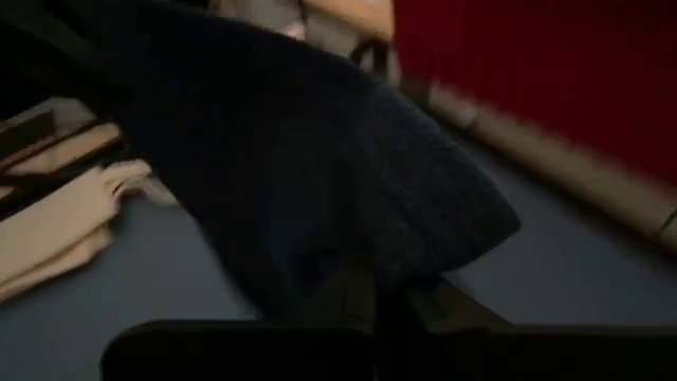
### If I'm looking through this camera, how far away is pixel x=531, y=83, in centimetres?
39.1

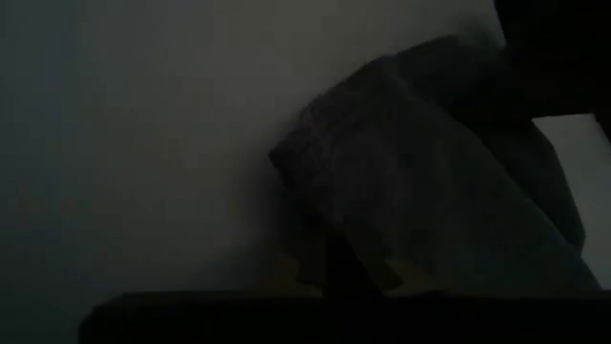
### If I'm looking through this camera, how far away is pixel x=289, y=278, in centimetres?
6.2

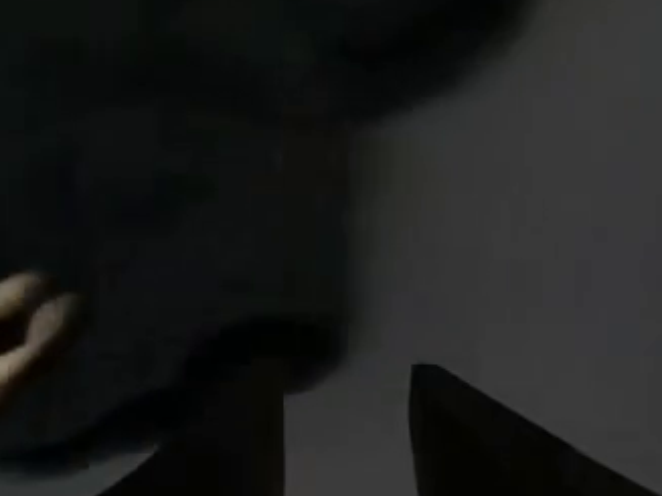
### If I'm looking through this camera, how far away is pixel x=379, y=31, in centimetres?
19.2

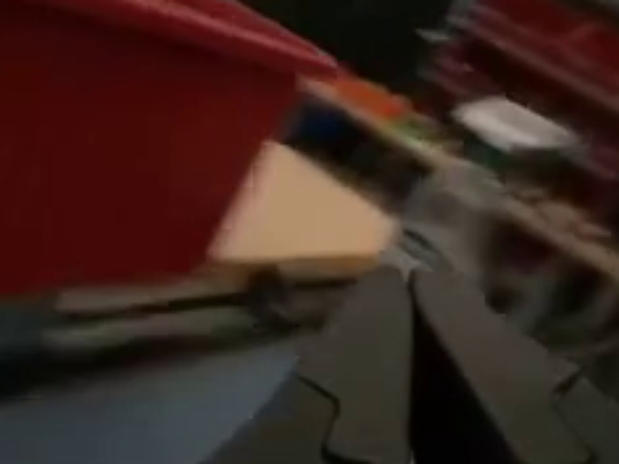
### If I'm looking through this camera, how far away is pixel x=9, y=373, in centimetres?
51.9

